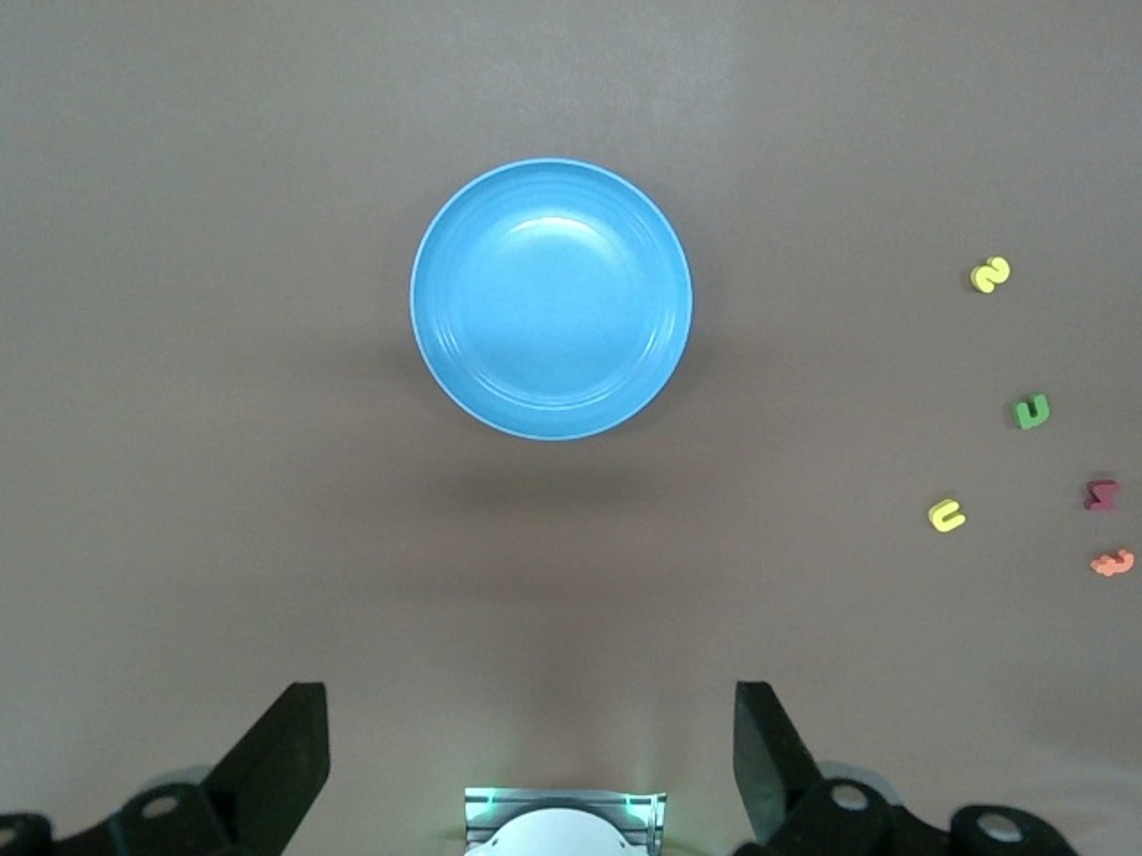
The real-world width of the blue plate is close to 20 cm.
